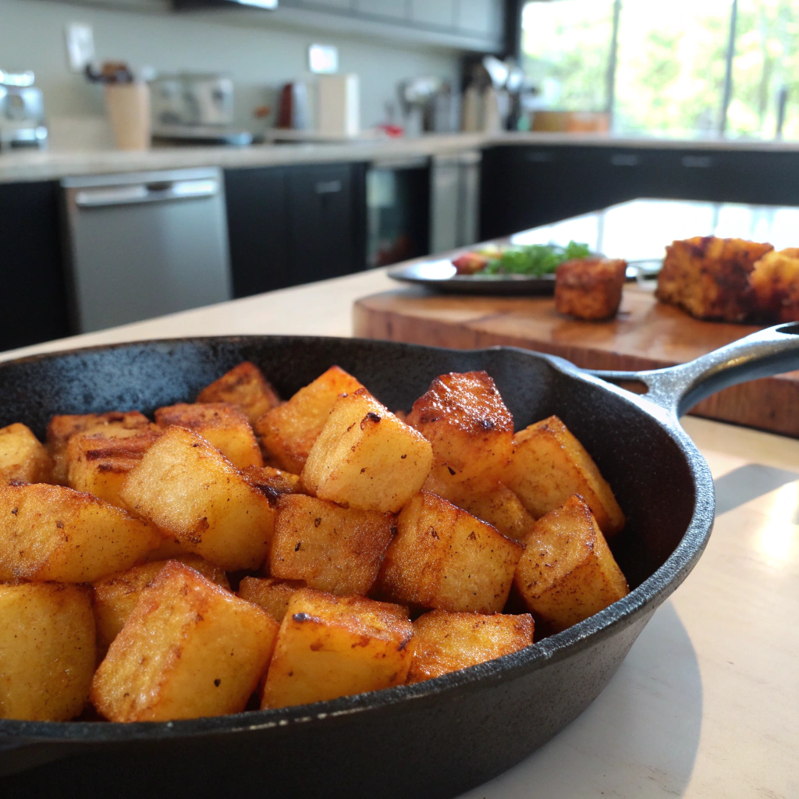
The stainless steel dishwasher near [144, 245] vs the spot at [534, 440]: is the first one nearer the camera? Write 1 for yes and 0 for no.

0

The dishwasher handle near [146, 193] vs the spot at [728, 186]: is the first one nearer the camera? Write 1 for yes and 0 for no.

1

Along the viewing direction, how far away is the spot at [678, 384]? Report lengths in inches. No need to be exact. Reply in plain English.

Along the camera's viewing axis, the spot at [678, 384] is 88 inches out.

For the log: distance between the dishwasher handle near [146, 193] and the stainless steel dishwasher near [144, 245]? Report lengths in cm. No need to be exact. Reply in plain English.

Measured in 3D, the distance from the dishwasher handle near [146, 193] to the stainless steel dishwasher near [144, 245] is 20 centimetres.

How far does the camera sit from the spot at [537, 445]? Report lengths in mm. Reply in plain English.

The spot at [537, 445] lies at roughly 2214 millimetres from the camera.

